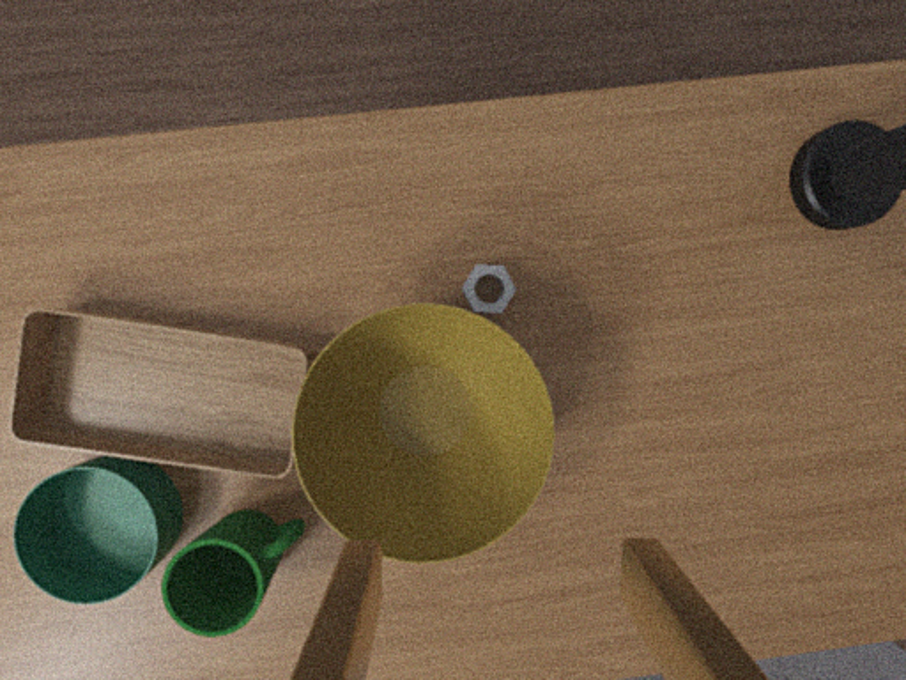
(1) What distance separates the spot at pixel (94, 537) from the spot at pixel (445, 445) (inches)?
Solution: 12.0
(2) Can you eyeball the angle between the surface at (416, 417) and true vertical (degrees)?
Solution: 90
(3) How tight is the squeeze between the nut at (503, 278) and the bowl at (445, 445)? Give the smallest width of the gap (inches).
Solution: 1.1
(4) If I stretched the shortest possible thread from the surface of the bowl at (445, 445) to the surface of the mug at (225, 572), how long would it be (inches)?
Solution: 1.8
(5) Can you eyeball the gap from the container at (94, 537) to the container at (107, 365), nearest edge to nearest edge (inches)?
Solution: 0.3
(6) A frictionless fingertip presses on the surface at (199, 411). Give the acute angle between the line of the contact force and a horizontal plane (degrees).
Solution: 90
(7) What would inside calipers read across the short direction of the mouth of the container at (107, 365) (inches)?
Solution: 4.0
